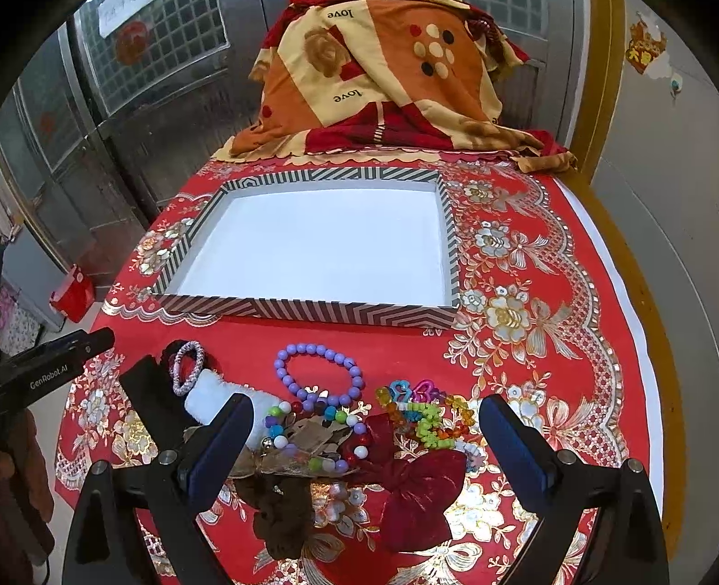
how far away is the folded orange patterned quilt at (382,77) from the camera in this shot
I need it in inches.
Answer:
Approximately 17.5 in.
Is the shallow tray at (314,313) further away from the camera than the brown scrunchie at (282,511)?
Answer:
yes
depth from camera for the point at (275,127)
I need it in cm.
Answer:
51.7 cm, roughly.
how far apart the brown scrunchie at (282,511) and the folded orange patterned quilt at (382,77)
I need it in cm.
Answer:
I'd say 66.7 cm.
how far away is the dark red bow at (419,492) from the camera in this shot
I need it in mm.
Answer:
146 mm.
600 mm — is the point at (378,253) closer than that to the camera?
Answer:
yes
